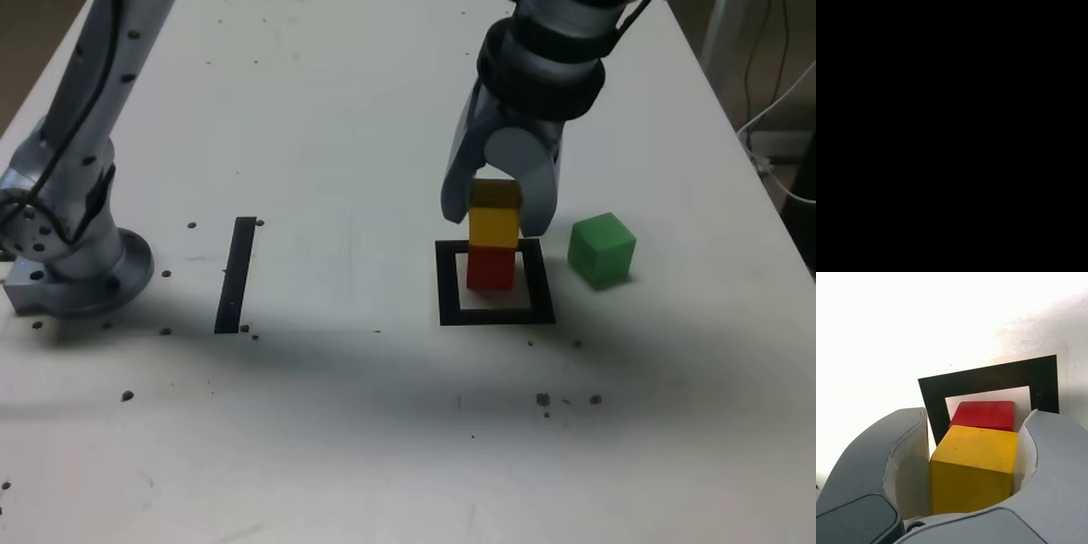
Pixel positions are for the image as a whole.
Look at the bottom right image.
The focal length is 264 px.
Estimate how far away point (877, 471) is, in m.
0.081
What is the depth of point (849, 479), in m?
0.080
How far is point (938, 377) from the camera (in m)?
0.198
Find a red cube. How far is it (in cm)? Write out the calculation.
Pixel: (983, 414)
Endpoints: (954, 414), (1013, 416)
Apparent size = √((1013 − 954)² + (416 − 414)²) = 59 px
Actual size ≈ 4.0 cm
Distance = focal length × actual size ÷ apparent size = 264 × 4.0 ÷ 59 = 17.9 cm
